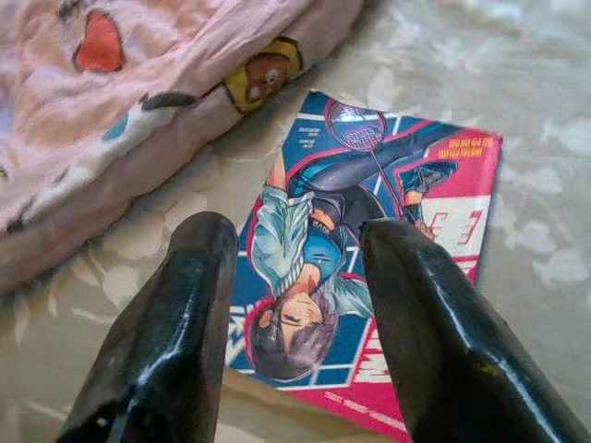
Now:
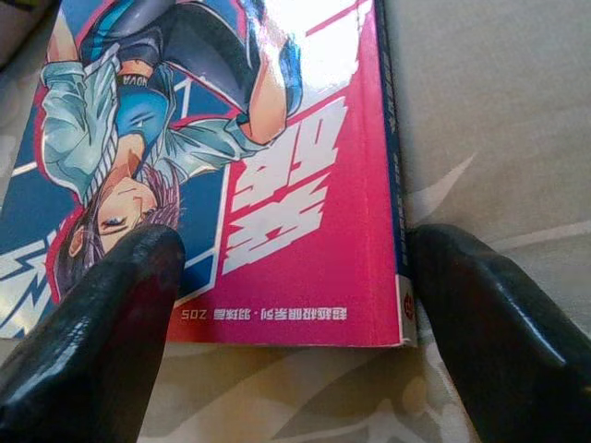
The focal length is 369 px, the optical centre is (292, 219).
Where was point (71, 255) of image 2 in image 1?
[261, 326]
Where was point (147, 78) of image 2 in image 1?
[329, 230]
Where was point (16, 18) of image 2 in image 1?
[238, 124]
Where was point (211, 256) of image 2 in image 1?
[350, 368]
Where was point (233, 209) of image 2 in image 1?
[367, 347]
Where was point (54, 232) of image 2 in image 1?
[251, 305]
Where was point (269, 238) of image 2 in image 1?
[384, 373]
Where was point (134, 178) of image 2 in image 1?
[309, 296]
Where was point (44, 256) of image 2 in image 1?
[243, 318]
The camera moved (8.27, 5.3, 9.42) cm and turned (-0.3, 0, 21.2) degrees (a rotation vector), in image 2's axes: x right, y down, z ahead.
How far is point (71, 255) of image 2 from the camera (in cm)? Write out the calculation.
In image 1: (261, 326)
Lens distortion: small
With the camera's turn undone = (261, 326) rotated by (0.3, 0, -21.2) degrees = (301, 328)
Disparity in x = 301 − 71 = 230 px
Pixels from centre = 301 − 292 = 9 px
Depth = (focal length × move right − pixels from centre × move ahead) / disparity = (369 × 8.27 − 9 × 9.42) / 230 = (3051.63 − 84.78) / 230 = 2966.85 / 230 = 12.9 cm
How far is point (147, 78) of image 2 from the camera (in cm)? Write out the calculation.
In image 1: (329, 230)
Lens distortion: small
With the camera's turn undone = (329, 230) rotated by (0.3, 0, -21.2) degrees = (330, 214)
Disparity in x = 330 − 147 = 183 px
Pixels from centre = 330 − 292 = 38 px
Depth = (focal length × move right − pixels from centre × move ahead) / disparity = (369 × 8.27 − 38 × 9.42) / 183 = (3051.63 − 357.96) / 183 = 2693.67 / 183 = 14.7 cm
